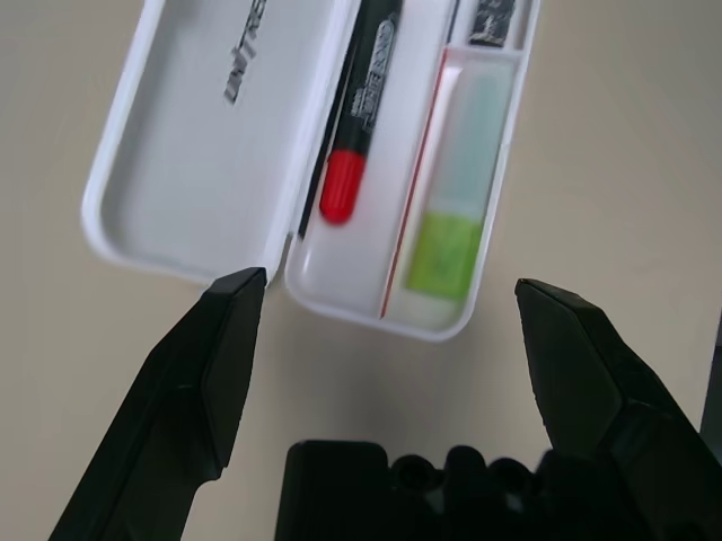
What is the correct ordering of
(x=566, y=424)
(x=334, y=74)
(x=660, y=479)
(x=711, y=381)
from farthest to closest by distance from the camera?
(x=334, y=74), (x=711, y=381), (x=566, y=424), (x=660, y=479)

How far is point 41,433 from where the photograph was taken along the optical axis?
0.230m

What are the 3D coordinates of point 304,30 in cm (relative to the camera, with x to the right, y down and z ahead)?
(-2.6, -11.2, 20.5)

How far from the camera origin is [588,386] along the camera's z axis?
85 millimetres

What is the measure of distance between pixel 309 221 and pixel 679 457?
172mm

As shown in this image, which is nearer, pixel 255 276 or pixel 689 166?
pixel 255 276

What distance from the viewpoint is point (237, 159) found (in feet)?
0.604

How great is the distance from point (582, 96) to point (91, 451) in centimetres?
29.2

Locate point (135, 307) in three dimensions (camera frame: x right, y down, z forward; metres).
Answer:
(-0.116, 0.018, 0.231)

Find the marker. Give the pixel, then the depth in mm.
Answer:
(363, 102), 210 mm

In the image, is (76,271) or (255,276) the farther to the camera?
(76,271)

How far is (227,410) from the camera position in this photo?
0.302 feet

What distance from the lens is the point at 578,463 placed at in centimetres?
6.5

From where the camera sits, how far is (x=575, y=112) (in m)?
0.202

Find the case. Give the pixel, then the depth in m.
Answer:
(179, 170), 0.162 m

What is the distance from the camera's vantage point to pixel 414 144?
21.1 cm

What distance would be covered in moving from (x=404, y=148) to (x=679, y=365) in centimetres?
14.8

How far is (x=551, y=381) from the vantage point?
3.96 inches

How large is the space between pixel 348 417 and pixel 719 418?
0.146 meters
